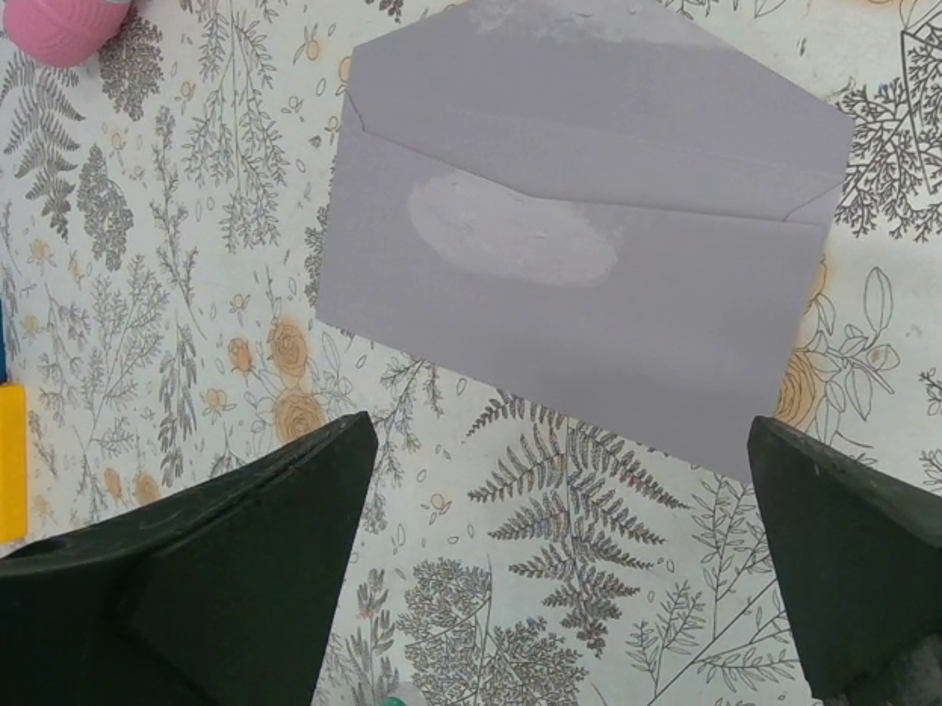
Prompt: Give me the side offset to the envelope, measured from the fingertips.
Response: right 0.010 m

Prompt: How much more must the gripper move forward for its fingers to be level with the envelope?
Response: 0.126 m

